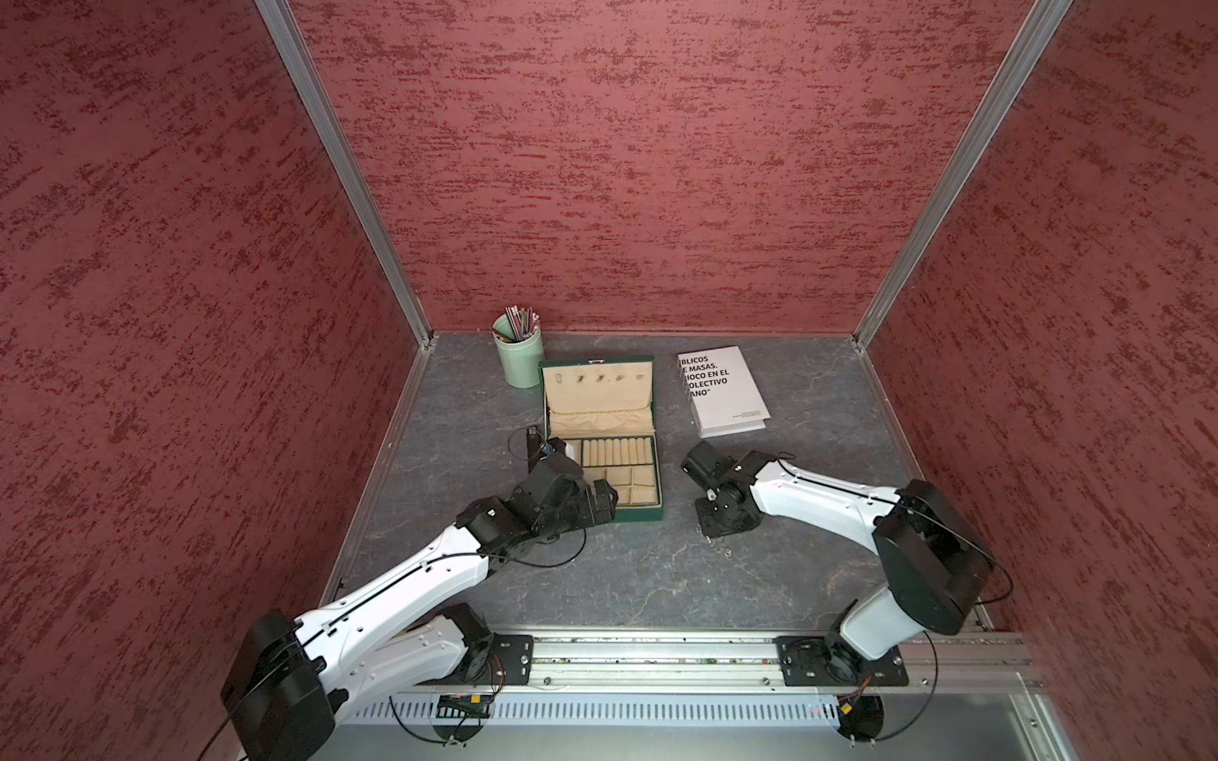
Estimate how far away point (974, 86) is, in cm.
81.2
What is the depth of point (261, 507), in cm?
71.2
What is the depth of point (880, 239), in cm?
104.7
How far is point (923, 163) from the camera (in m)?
0.917
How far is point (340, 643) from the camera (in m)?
0.424
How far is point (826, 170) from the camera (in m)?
0.921
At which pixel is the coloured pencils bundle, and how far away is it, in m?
(523, 322), 1.061 m
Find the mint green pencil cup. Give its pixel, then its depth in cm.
(522, 360), 103.2 cm
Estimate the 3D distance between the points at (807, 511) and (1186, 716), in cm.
50.6
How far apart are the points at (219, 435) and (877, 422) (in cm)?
123.2
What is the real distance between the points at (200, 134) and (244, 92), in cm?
12.3
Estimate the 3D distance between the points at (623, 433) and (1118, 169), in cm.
85.8
